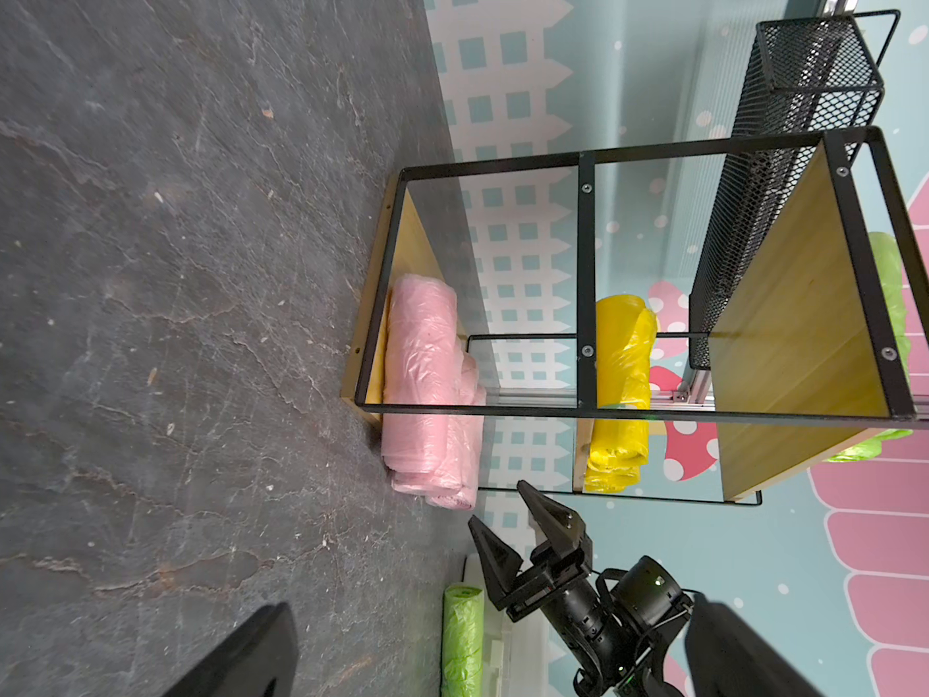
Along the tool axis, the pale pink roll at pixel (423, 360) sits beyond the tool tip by 250 millimetres.
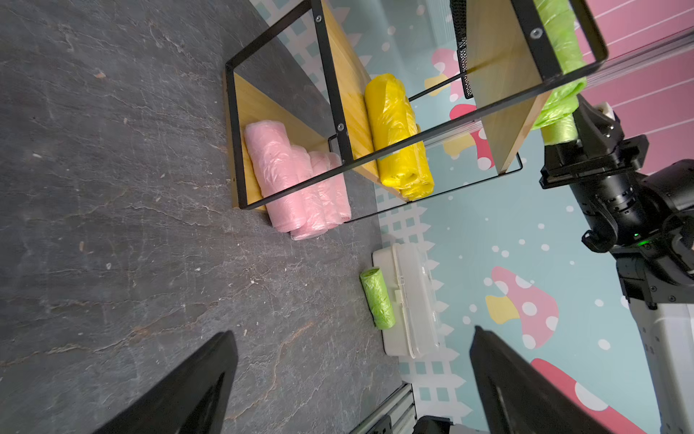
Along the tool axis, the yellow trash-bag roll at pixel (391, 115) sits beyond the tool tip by 258 millimetres.
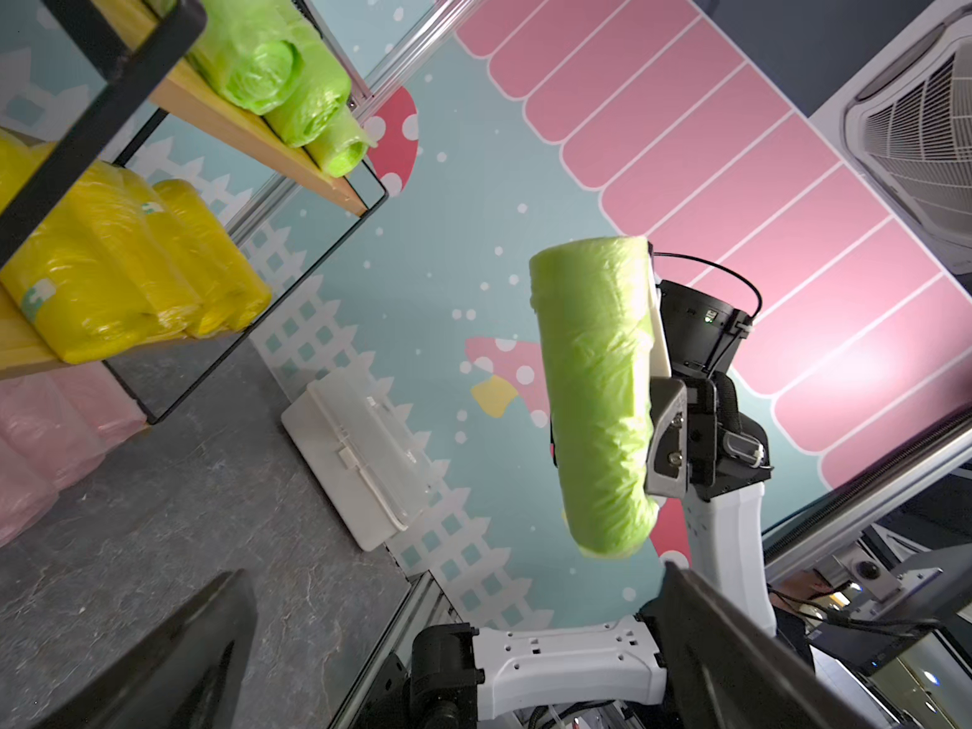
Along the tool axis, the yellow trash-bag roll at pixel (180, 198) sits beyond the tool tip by 338 millimetres.
